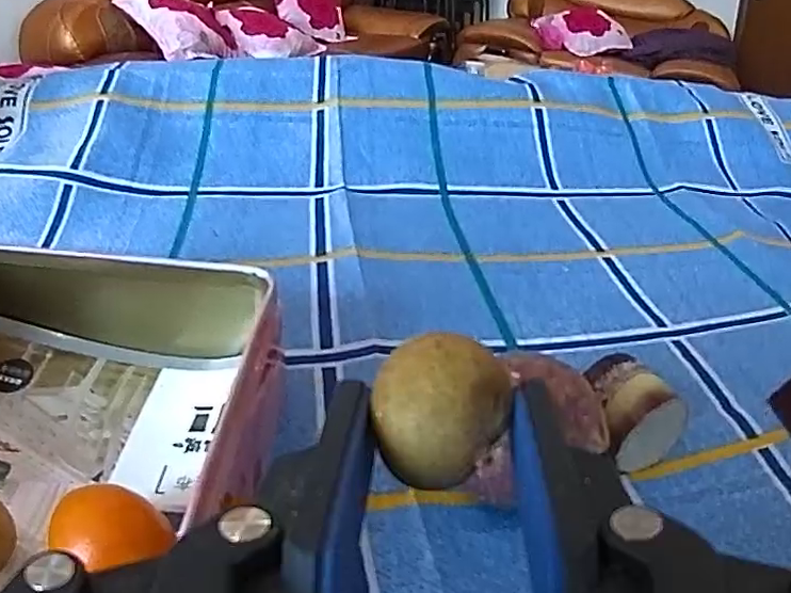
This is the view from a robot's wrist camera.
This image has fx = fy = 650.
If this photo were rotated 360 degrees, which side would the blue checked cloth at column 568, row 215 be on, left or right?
right
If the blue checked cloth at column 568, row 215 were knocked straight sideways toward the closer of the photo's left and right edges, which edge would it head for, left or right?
right
